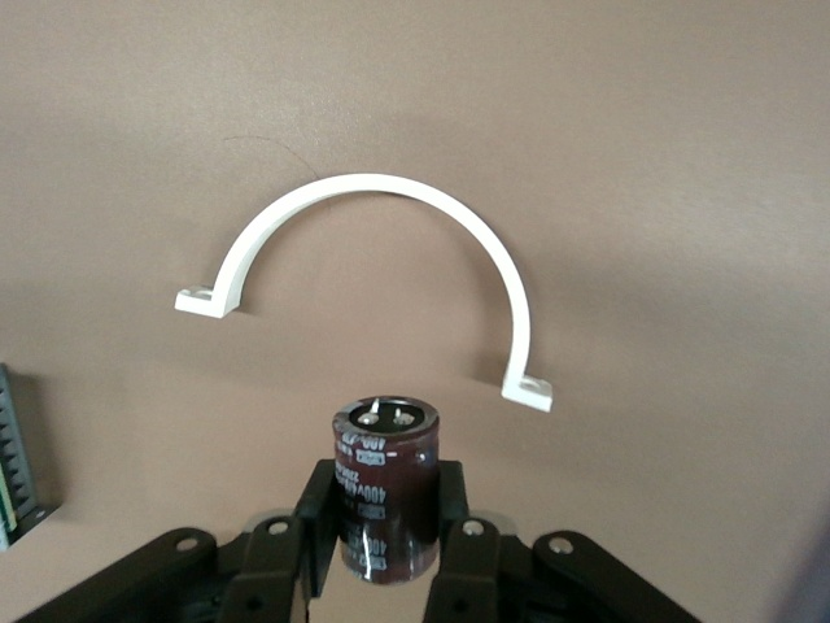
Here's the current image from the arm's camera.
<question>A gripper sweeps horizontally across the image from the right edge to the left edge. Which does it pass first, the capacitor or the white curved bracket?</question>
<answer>The capacitor</answer>
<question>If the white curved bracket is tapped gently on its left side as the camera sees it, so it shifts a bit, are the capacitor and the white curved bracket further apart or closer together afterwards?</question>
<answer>Closer together</answer>
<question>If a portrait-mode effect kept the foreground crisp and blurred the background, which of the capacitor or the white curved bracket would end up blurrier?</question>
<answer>The white curved bracket</answer>
